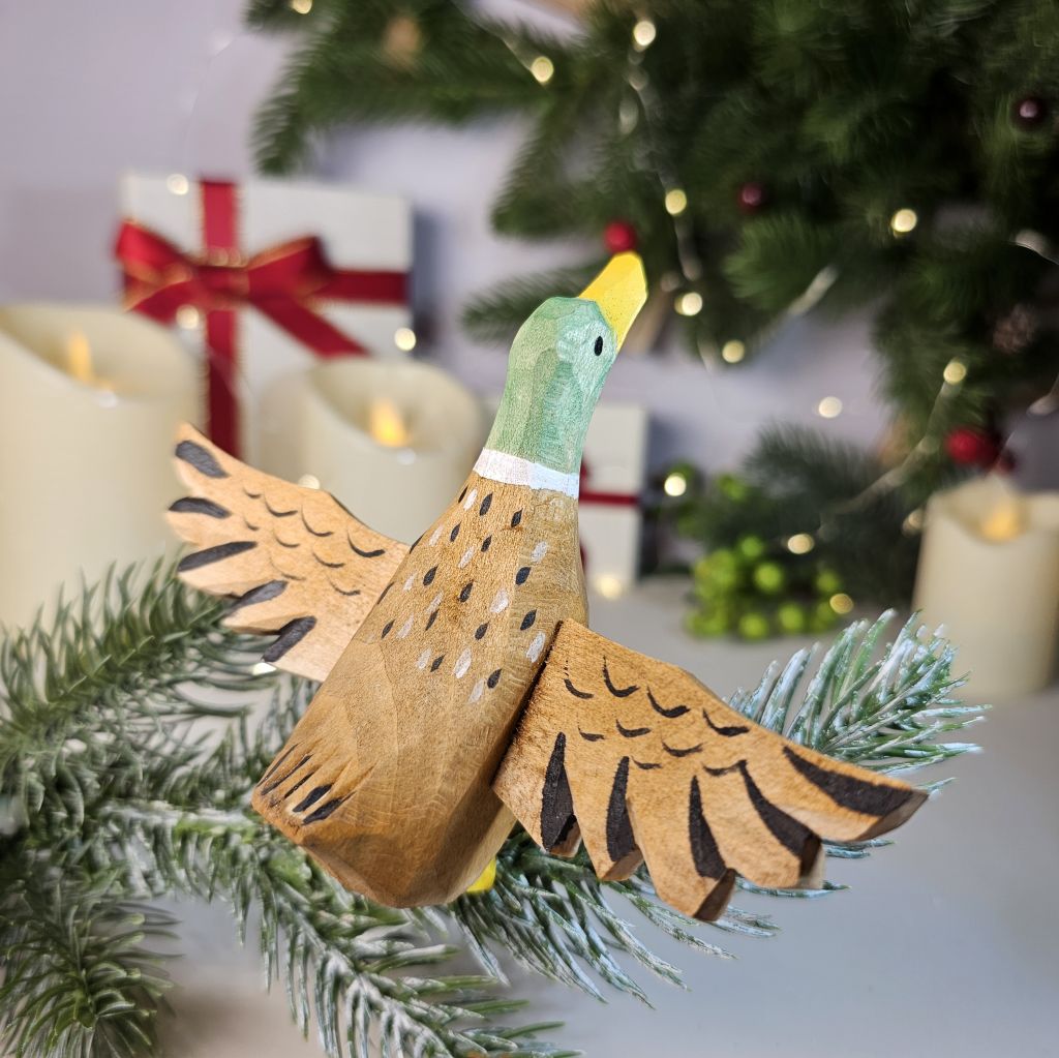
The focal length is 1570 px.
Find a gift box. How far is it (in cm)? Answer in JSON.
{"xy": [266, 291], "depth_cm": 53.9}
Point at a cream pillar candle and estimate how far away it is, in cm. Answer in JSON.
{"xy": [388, 440], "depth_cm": 49.1}
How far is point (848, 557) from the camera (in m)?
0.532
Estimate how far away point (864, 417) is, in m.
0.565
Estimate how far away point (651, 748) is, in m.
0.285
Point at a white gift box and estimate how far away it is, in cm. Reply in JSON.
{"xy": [256, 333], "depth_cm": 54.2}
